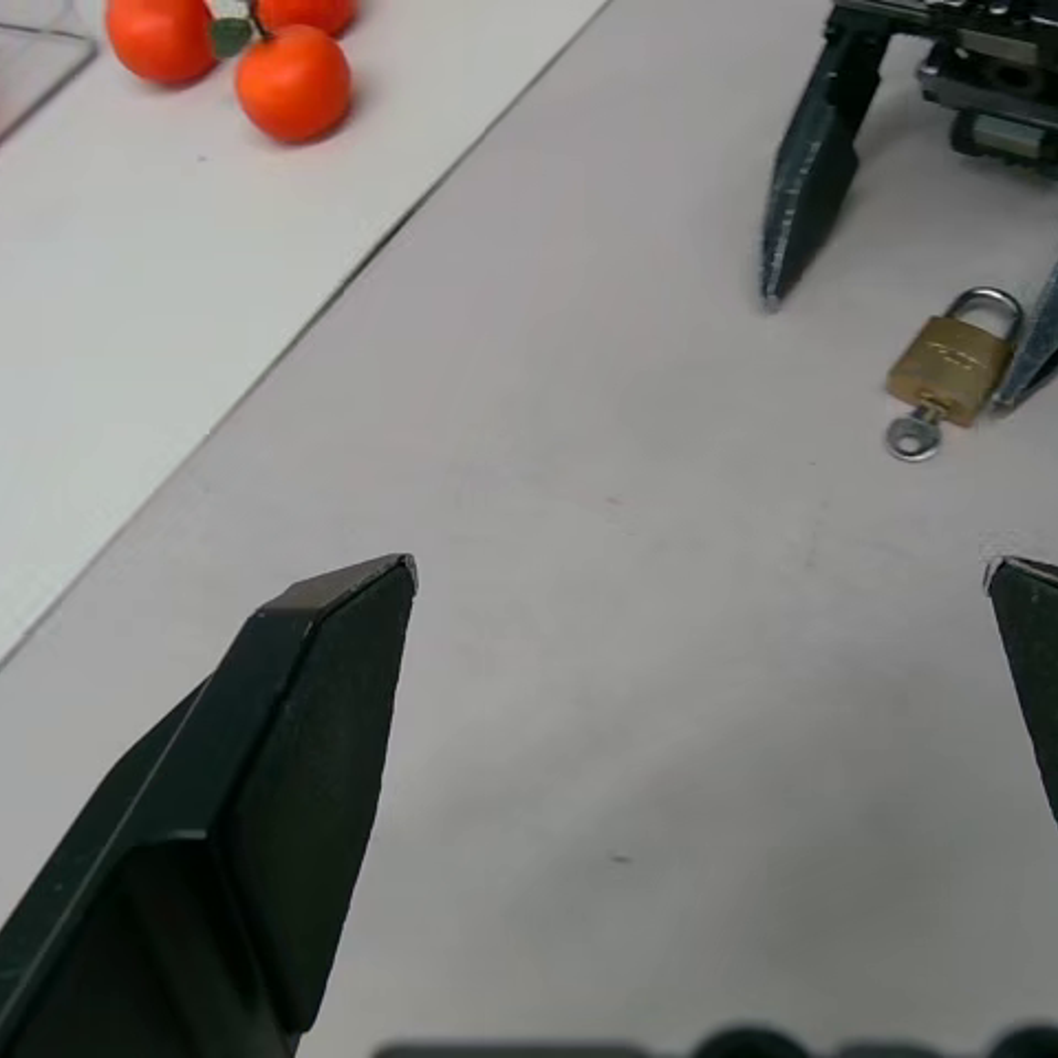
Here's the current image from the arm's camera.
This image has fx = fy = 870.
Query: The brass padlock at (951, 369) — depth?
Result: Approx. 21 cm.
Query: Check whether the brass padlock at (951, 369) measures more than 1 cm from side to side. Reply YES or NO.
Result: YES.
